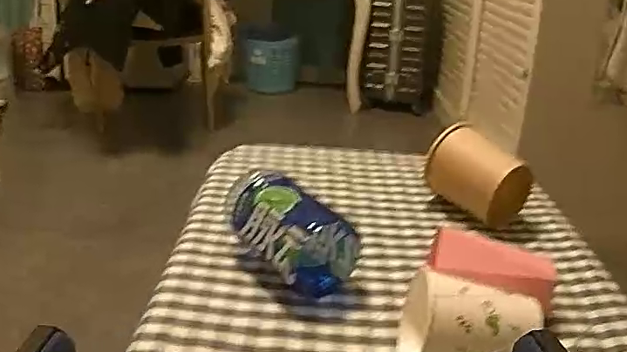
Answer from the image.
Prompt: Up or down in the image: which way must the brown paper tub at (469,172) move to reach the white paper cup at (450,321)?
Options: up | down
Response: down

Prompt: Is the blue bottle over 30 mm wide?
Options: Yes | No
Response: Yes

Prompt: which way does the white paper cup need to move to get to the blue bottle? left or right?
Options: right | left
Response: left

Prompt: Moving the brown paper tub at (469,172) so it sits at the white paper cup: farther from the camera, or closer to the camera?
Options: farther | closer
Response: closer

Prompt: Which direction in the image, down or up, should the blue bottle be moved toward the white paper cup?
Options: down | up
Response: down

